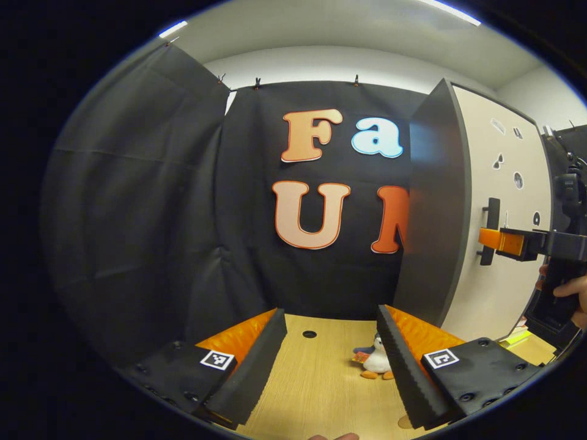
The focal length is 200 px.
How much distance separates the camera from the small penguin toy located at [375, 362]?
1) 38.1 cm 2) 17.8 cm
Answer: 1)
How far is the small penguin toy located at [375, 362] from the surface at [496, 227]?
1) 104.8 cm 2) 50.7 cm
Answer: 2)
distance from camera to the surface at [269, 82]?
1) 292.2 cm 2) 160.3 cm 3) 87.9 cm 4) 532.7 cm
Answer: 3)
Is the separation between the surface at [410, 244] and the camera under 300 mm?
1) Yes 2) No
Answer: 2)
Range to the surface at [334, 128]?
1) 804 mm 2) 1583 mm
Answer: 1)
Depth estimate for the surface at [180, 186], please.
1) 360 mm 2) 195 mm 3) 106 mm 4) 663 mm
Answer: 4)
